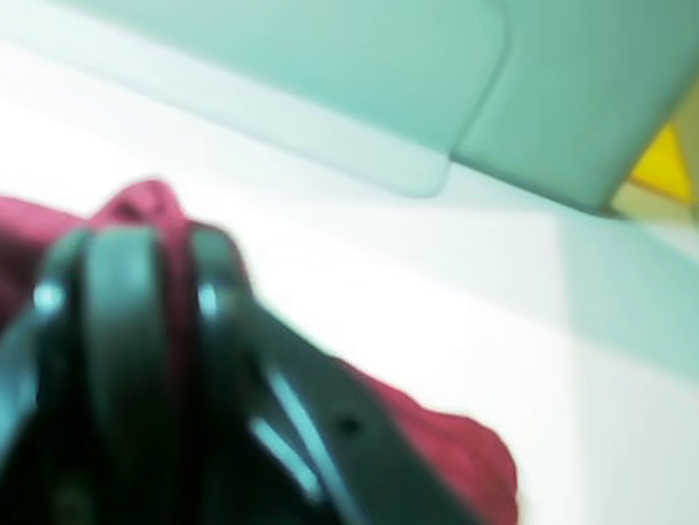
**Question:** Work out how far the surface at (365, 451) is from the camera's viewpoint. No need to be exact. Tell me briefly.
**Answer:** Somewhere near 79 mm.

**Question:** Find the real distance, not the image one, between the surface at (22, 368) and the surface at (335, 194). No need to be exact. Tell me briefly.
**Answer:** Roughly 455 mm.

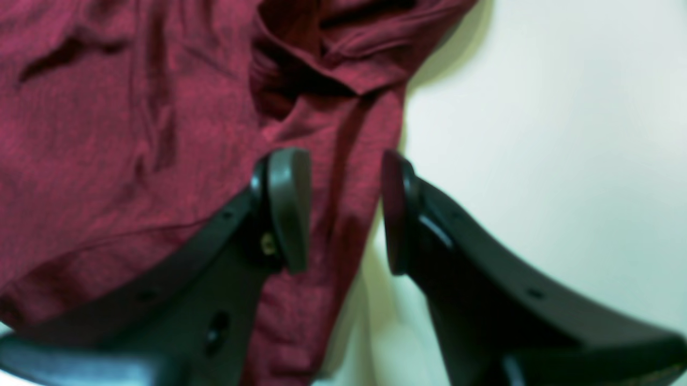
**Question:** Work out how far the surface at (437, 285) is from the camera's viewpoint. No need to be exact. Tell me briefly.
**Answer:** Somewhere near 77 mm.

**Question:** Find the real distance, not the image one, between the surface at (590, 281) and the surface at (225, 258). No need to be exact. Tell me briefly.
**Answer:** Roughly 145 mm.

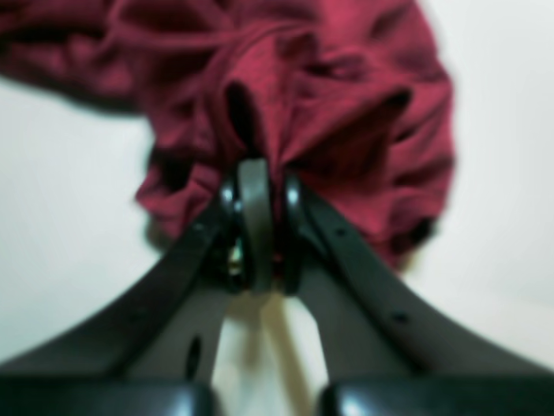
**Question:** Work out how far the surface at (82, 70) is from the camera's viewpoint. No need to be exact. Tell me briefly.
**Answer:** Somewhere near 162 mm.

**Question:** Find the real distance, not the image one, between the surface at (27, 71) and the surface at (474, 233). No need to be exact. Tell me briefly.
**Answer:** Roughly 261 mm.

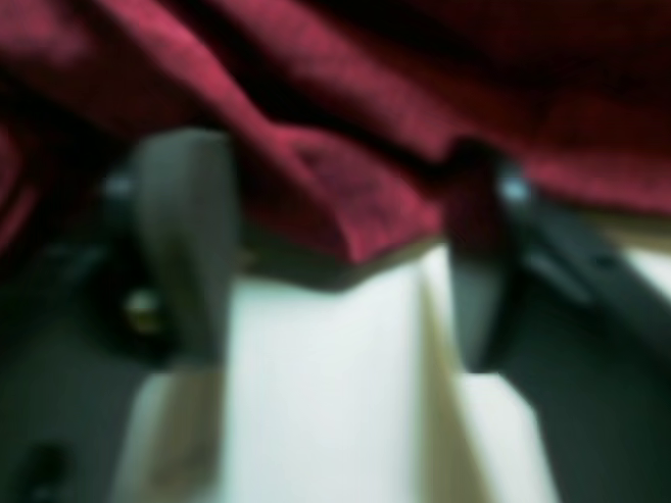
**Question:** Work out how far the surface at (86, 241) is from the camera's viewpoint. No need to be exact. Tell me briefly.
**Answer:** Somewhere near 81 mm.

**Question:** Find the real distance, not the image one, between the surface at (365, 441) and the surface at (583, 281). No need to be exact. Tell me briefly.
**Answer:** Roughly 71 mm.

